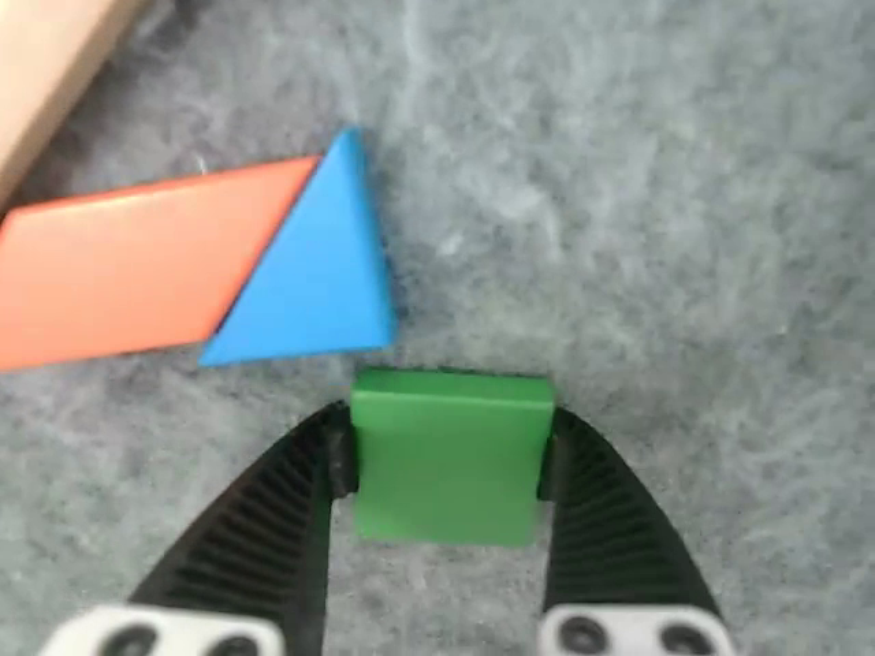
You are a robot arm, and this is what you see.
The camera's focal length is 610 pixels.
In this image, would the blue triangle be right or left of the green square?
Left.

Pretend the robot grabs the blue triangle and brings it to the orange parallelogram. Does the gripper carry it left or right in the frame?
Left.

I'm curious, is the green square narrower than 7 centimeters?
Yes.

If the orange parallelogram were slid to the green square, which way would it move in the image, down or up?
Down.

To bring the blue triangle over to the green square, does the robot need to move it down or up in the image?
Down.

